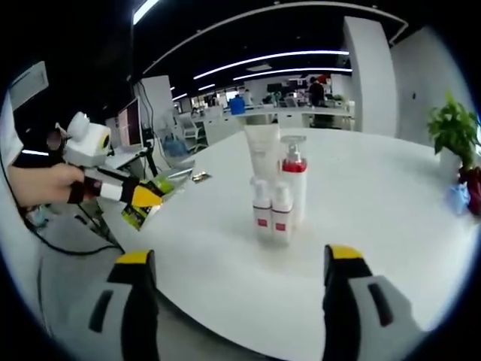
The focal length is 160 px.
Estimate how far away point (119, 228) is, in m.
0.35
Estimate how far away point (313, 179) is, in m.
0.42
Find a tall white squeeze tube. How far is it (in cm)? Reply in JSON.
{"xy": [263, 137], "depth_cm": 23.9}
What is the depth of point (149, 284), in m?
0.06
